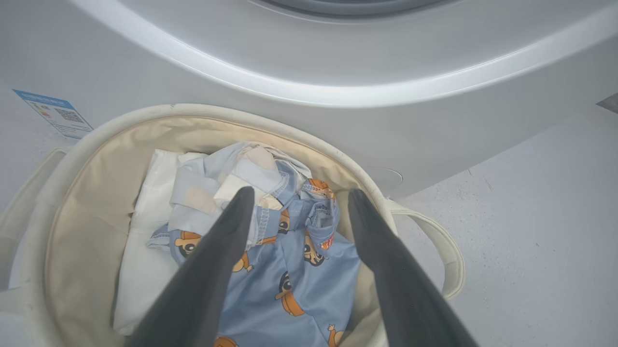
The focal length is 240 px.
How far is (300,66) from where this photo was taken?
22.5 cm

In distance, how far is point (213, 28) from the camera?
19.6cm

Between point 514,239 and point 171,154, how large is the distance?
2.458 feet

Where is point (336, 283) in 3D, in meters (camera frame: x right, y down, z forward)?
(0.028, 0.108, 0.219)

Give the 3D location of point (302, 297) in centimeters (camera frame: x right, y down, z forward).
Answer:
(-0.3, 11.3, 20.5)

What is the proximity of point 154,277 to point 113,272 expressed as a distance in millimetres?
43

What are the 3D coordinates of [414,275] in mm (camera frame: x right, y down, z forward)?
(29, 29, 64)

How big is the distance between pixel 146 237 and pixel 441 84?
0.351m

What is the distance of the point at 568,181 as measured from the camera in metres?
0.718

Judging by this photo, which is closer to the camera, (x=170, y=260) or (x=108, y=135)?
(x=108, y=135)

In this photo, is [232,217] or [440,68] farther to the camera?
[440,68]

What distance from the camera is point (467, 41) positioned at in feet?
0.602

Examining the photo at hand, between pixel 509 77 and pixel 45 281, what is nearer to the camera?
pixel 45 281

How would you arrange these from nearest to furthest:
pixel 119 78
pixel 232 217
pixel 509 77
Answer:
1. pixel 232 217
2. pixel 509 77
3. pixel 119 78

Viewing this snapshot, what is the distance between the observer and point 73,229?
19.1 cm

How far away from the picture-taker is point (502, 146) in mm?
282

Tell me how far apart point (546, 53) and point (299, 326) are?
29.8cm

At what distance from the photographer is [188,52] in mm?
210

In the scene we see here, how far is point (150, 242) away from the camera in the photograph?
0.267 metres

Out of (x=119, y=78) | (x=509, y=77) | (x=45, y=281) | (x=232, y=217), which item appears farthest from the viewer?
(x=119, y=78)

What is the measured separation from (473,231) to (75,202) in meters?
0.684

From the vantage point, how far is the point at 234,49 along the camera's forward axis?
21.3 cm

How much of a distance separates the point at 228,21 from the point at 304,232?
0.194m
